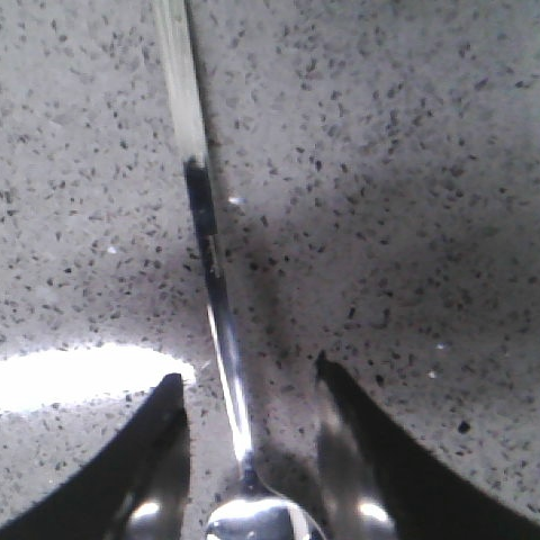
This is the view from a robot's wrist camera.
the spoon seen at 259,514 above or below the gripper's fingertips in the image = below
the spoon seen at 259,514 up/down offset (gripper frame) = down by 57 millimetres
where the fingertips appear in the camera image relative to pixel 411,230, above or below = below
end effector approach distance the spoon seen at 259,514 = 28 millimetres
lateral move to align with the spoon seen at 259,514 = right by 2 millimetres
